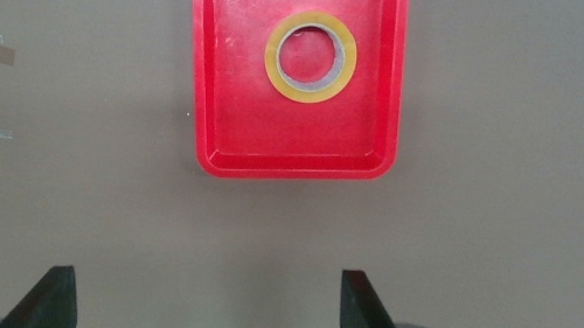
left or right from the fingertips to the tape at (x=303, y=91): Right.
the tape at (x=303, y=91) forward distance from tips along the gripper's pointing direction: 412 millimeters.
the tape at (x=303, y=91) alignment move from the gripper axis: Right by 91 millimeters; up by 43 millimeters.
